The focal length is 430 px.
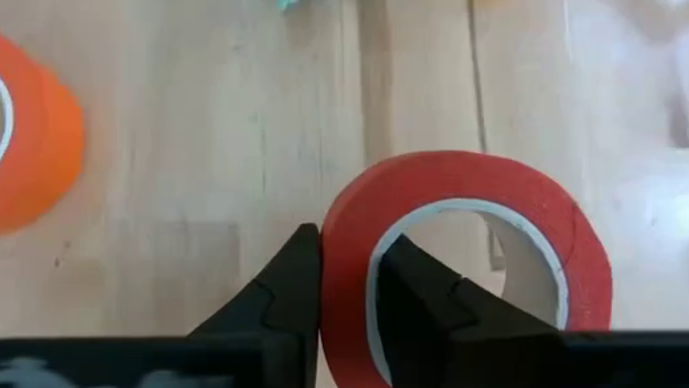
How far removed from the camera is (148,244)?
0.139m

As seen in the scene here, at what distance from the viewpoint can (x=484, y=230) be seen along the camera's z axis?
0.159 metres

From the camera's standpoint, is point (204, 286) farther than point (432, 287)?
Yes

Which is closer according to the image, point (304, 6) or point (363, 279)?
point (363, 279)

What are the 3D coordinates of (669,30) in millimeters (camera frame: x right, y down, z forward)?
(132, -67, 183)

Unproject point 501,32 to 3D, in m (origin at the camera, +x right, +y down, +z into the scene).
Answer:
(0.060, -0.062, 0.169)

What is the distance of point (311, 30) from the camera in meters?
0.156

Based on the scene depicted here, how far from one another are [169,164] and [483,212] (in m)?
0.102

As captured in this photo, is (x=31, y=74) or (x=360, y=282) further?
(x=31, y=74)

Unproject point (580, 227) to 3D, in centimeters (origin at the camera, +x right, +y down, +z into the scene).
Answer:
(4.9, 0.7, 9.5)

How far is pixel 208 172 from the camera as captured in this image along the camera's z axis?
0.474 ft

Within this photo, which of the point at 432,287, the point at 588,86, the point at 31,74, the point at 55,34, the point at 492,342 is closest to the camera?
the point at 492,342

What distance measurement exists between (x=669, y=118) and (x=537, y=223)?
0.127m

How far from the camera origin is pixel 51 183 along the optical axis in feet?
0.413

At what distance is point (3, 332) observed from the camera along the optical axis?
0.129 meters

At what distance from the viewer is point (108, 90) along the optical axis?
14.1 cm

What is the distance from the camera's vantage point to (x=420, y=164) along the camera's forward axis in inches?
3.54

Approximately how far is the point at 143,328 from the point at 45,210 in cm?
5.0

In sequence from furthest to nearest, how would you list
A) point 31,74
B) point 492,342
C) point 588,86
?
point 588,86 → point 31,74 → point 492,342

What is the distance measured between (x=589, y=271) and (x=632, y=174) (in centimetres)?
9.8

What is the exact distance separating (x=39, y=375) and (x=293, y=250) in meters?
0.057

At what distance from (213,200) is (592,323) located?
0.110 meters

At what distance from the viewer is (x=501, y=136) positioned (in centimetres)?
16.4
